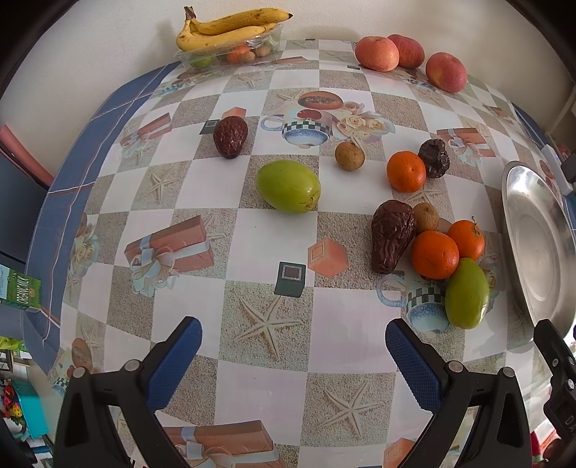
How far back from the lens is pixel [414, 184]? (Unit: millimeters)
159 mm
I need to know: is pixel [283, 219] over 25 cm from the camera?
nope
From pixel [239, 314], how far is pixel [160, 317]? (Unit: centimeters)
7.3 cm
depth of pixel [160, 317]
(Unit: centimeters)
15.8 cm
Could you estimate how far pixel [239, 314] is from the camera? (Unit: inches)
6.2 in
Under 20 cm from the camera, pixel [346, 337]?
yep
